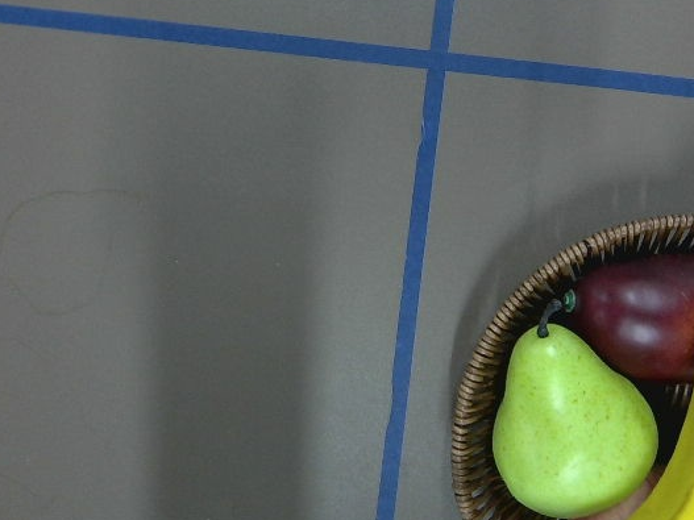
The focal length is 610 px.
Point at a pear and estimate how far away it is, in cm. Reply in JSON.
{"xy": [573, 424], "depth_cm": 26.6}
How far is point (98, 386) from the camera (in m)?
0.341
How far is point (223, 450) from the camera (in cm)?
34.3
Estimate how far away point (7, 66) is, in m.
0.332
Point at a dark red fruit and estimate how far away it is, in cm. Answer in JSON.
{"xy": [645, 311], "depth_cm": 27.7}
